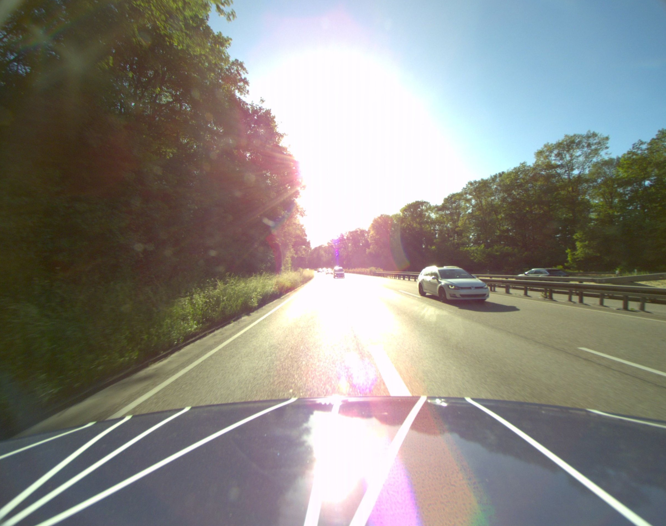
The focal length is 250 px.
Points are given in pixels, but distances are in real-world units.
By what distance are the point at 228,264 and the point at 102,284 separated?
850 centimetres

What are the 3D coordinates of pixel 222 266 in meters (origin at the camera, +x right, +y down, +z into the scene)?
(-6.53, 0.25, 15.03)

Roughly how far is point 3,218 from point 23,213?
35 cm

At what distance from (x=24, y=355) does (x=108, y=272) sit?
5.65 meters

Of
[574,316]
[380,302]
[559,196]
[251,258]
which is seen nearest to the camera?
[574,316]

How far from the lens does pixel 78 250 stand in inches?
275

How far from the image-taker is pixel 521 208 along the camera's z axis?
60786 millimetres

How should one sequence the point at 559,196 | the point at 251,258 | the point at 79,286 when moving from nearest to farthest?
the point at 79,286 → the point at 251,258 → the point at 559,196

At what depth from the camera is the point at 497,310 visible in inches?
344

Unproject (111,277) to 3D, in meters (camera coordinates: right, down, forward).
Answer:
(-7.32, 0.48, 8.49)

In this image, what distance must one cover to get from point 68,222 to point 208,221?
6801 mm

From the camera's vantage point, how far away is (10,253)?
5.75m

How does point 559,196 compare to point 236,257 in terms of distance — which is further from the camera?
point 559,196

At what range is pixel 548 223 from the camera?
5095cm

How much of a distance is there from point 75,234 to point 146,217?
2278 mm

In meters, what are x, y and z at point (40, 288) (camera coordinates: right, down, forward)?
(-6.99, 0.63, 6.18)

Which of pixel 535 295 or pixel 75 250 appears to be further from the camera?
pixel 535 295

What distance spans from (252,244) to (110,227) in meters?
12.5

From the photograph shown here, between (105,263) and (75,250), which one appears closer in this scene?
(75,250)

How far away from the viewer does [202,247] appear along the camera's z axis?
13.3 metres

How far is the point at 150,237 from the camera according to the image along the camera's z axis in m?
9.60

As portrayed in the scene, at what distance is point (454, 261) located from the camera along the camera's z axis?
64.0 meters

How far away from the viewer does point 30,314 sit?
463 cm
